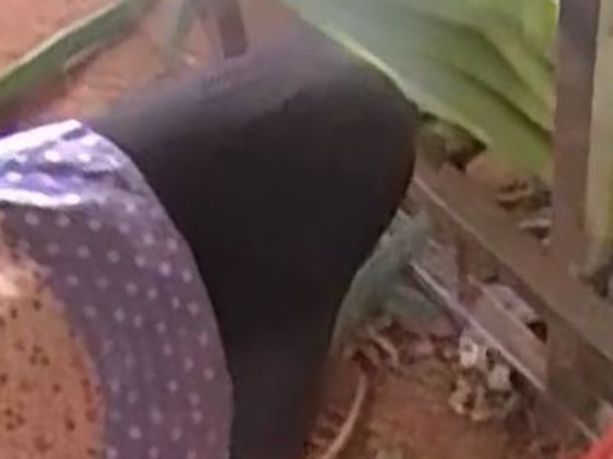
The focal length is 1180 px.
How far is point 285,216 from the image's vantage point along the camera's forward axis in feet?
2.473

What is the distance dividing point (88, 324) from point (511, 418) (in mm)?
433

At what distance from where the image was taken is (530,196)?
912mm

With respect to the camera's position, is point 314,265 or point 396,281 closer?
point 314,265

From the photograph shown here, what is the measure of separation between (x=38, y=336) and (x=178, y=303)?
0.058 meters

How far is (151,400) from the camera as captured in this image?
18.77 inches

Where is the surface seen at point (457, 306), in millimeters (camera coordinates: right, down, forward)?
(111, 56, 872)

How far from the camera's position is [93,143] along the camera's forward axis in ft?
1.599

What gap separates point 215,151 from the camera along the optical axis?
2.576 ft

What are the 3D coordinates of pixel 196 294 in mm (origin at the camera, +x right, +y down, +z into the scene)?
(-44, 26, 482)

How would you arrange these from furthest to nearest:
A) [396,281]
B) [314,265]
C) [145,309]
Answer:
[396,281] → [314,265] → [145,309]

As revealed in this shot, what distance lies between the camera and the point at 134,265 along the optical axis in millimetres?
468

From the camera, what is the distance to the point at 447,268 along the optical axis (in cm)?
87.5

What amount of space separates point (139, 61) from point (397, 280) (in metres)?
0.381

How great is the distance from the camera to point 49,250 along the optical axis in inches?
17.96

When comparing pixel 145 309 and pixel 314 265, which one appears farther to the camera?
pixel 314 265

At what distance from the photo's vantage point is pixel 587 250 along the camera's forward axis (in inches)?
25.30

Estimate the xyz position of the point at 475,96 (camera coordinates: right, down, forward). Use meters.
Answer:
(0.099, -0.078, 0.684)

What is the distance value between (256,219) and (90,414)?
325 millimetres

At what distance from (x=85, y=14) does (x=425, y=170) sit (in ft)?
1.735

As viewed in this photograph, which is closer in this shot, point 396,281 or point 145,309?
point 145,309

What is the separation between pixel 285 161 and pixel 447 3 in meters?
0.150

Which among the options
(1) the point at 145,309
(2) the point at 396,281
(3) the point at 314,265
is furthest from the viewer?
(2) the point at 396,281
